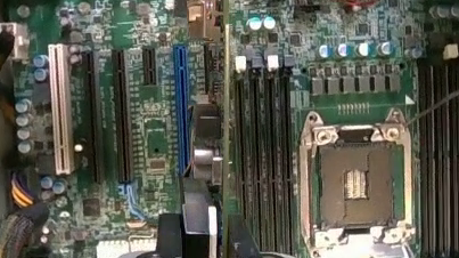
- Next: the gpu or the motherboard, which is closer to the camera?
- the gpu
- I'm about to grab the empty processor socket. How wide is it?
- about 78 millimetres
